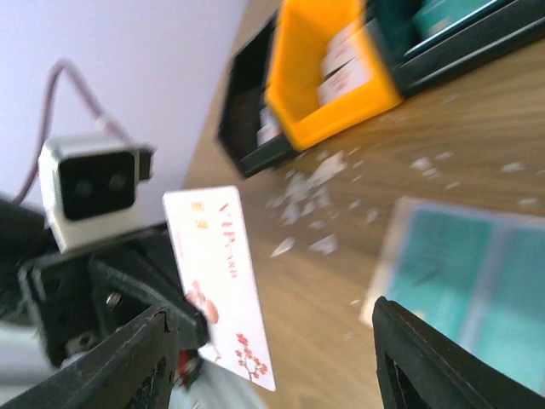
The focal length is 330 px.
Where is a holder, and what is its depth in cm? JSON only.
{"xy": [387, 256], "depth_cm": 26.7}
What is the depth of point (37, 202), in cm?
65.0
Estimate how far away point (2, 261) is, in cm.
22.1
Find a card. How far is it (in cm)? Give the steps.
Location: (218, 280)
Opposite edges: (199, 189), (233, 371)
Size in pixels = sqrt((233 - 199)^2 + (371 - 189)^2) = 185 px
Real size ≈ 8.5 cm
Distance from the camera = focal length * real size / size in pixels = 330 * 8.5 / 185 = 15.2 cm
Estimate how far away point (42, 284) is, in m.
0.171
